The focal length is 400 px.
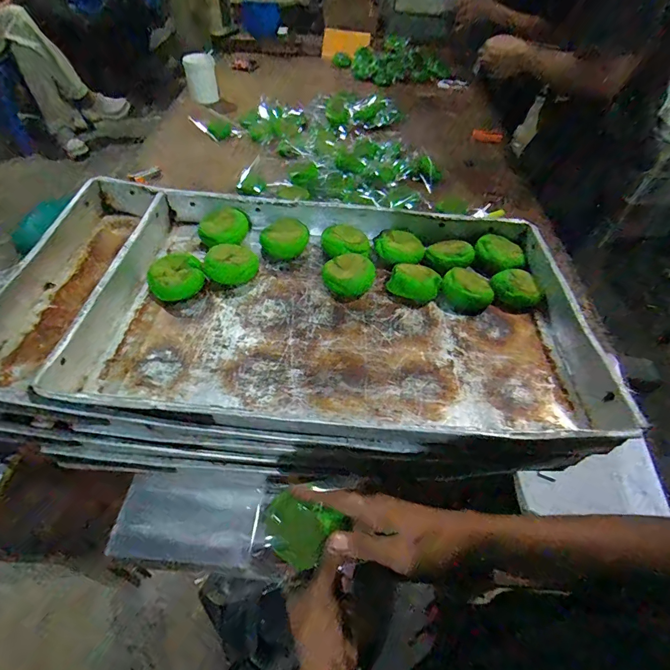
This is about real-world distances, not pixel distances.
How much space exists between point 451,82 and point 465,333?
1498 mm

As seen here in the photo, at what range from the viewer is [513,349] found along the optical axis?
21.18 inches

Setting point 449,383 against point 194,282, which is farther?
point 194,282

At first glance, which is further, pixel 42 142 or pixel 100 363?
pixel 42 142

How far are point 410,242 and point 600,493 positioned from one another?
0.466 metres

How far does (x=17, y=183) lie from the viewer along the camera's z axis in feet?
7.118

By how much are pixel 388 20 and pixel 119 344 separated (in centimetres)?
215.1

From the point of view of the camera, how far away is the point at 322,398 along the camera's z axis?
470 mm

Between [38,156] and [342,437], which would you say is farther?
[38,156]

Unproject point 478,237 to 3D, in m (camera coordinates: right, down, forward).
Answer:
(0.241, -0.164, 0.668)

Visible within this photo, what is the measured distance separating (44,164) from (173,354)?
2460 millimetres

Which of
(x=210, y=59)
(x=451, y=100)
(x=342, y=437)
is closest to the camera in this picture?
(x=342, y=437)

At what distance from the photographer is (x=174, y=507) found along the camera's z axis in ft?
1.889

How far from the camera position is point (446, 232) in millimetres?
667

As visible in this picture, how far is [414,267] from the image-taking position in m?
0.613

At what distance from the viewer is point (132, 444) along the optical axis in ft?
1.499

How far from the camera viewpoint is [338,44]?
5.300ft

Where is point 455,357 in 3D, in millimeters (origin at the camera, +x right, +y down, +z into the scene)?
(160, 30, 526)

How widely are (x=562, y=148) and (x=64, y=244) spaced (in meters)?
1.222

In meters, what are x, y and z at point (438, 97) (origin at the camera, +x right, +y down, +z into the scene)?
(0.444, -1.020, 1.702)

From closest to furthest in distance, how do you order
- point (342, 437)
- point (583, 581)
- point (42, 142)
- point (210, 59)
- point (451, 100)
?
point (583, 581) → point (342, 437) → point (210, 59) → point (451, 100) → point (42, 142)

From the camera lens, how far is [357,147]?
1.211m

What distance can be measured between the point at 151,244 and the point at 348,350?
1.164 feet
